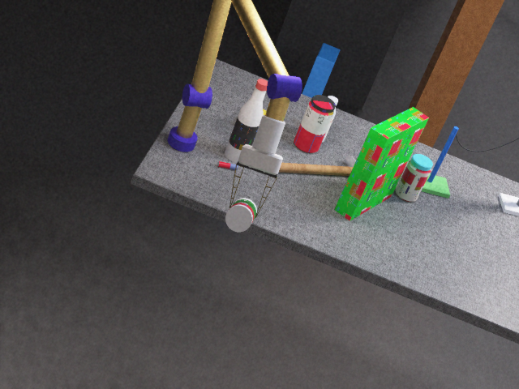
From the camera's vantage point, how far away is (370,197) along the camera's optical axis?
3.062 m

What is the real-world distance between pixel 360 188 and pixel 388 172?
4.34 inches

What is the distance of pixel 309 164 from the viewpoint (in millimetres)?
3150

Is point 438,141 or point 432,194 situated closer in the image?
point 432,194

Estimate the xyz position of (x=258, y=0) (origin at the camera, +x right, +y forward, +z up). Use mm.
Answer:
(-6, 5856, 946)

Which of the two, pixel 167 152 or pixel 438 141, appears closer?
pixel 167 152

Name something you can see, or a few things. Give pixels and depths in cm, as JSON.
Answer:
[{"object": "bottle", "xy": [246, 122], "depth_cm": 302.7}, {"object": "jar", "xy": [413, 177], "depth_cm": 316.1}]

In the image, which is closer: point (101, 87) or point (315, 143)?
point (315, 143)

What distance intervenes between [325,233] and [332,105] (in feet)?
1.303

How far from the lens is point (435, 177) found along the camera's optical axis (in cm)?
332.6

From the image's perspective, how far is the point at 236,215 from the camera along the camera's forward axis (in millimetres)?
2578

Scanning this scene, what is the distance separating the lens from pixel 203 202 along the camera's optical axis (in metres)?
2.910

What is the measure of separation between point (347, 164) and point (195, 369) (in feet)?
2.798

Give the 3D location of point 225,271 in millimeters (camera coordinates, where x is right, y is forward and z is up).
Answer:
(-117, 4078, -263)

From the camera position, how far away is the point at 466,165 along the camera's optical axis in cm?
346.9

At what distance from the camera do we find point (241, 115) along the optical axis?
3031mm

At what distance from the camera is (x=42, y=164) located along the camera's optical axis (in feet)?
13.886

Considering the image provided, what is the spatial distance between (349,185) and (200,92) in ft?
1.436
